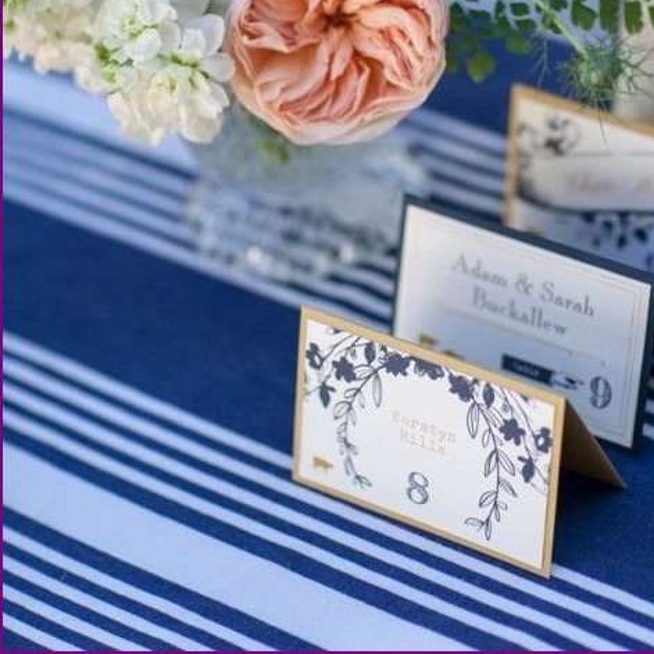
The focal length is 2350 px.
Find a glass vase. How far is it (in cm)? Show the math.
Pixel: (299, 200)
Edges: (188, 203), (426, 192)
Size in pixels = sqrt((426 - 188)^2 + (203 - 192)^2) = 238 px
Actual size: about 9.6 cm
Distance = focal length * actual size / size in pixels = 2350 * 9.6 / 238 = 94.8 cm
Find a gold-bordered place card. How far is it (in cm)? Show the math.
Pixel: (435, 440)
Edges: (296, 376), (621, 485)
Size in pixels = sqrt((621 - 296)^2 + (485 - 376)^2) = 343 px
Actual size: about 11.4 cm
Distance = focal length * actual size / size in pixels = 2350 * 11.4 / 343 = 78.1 cm
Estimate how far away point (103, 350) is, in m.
0.91
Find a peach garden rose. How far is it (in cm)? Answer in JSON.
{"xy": [338, 29], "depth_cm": 79.7}
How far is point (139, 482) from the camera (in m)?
0.85
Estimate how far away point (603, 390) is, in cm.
82.0
